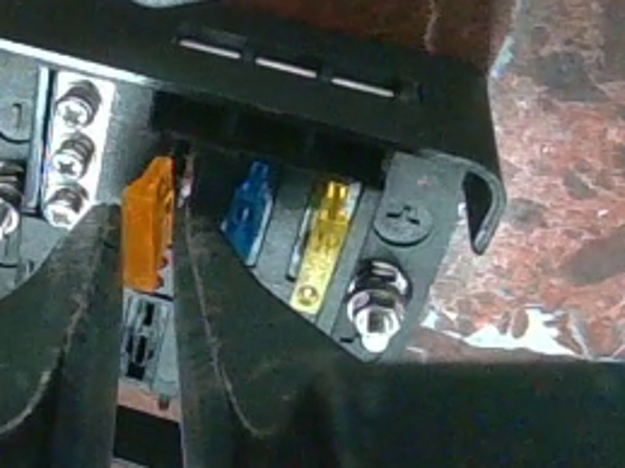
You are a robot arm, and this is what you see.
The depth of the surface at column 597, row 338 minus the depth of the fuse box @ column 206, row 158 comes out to 4.7 cm.
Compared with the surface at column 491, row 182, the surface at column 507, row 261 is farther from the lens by 4.7 cm.
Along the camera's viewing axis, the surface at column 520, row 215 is 18.0 cm out.
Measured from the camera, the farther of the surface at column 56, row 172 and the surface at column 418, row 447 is the surface at column 56, row 172.
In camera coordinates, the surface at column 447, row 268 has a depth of 18.8 cm.
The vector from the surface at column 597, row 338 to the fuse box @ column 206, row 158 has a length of 9.0 cm.
